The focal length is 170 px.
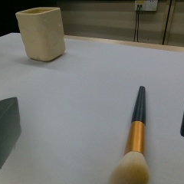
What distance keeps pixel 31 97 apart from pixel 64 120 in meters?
0.084

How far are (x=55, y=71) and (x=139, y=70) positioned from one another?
0.561 feet

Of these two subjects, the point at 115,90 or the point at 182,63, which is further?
the point at 182,63

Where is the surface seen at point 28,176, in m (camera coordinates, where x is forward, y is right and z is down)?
(0.162, -0.063, 0.084)

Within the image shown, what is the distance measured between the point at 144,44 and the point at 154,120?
34.5 cm

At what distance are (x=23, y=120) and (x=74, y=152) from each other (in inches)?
3.74

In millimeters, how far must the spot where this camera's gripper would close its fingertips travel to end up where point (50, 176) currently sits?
101

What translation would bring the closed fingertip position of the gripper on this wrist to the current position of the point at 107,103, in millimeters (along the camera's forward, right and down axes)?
(140, 18, 10)

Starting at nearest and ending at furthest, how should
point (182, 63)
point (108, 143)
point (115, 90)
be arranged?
point (108, 143), point (115, 90), point (182, 63)

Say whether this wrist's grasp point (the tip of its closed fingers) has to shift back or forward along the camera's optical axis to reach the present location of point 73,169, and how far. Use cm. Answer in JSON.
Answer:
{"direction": "forward", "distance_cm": 5.4}

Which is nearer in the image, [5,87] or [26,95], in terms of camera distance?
[26,95]

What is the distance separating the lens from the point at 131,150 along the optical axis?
162 mm

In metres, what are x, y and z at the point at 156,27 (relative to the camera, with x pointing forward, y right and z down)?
(1.378, 0.522, -0.523)

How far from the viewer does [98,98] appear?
0.264 metres

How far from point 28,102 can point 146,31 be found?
138.5 cm

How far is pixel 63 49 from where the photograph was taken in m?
0.414

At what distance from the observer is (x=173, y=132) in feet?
0.659

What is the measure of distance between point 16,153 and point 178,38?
149.3 cm

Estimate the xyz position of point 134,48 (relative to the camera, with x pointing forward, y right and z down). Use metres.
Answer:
(0.435, 0.109, -0.112)

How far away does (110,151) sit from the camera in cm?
18.2

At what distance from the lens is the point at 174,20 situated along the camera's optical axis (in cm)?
130.7

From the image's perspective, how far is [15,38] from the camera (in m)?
0.588

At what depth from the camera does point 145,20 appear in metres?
1.373

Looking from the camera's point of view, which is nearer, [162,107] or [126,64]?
[162,107]

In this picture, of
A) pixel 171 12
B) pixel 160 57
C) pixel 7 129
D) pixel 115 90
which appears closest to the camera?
pixel 7 129

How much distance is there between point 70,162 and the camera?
0.566ft

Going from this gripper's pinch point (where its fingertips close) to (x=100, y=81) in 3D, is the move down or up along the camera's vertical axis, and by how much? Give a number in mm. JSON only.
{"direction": "up", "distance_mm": 25}
